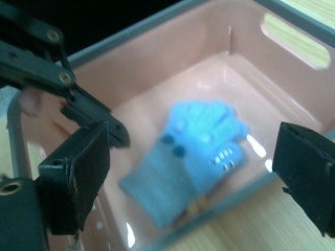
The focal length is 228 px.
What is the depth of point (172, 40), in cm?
26.3
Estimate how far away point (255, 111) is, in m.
0.25
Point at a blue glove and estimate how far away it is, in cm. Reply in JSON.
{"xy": [194, 152], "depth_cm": 22.3}
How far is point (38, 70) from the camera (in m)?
0.11
